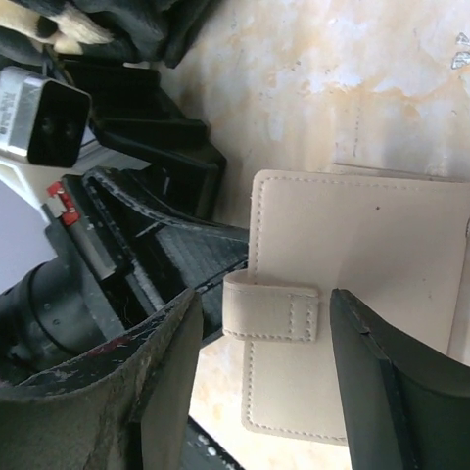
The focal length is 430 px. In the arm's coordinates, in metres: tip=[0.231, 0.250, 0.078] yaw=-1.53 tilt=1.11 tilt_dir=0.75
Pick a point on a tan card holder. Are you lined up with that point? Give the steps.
Tan card holder: pixel (363, 245)
Spot straight below the gripper: (291, 291)
Gap right in the image ≈ 0.017 m
Gap up in the image ≈ 0.017 m
Image right, in the arm's axes = (cos(yaw), sin(yaw)) = (cos(-1.53), sin(-1.53)) = (0.041, -0.999)
Image up, in the arm's axes = (-sin(yaw), cos(yaw)) = (0.999, 0.041)
Move = gap right * image right + gap up * image up = 0.017 * (0.041, -0.999) + 0.017 * (0.999, 0.041) = (0.018, -0.016) m
Goal = tip + move = (0.231, 0.250) + (0.018, -0.016) = (0.249, 0.234) m
Distance to move = sqrt(0.018^2 + (-0.016)^2) = 0.024 m
Lined up (within 0.02 m)? 0.024 >= 0.02, so no
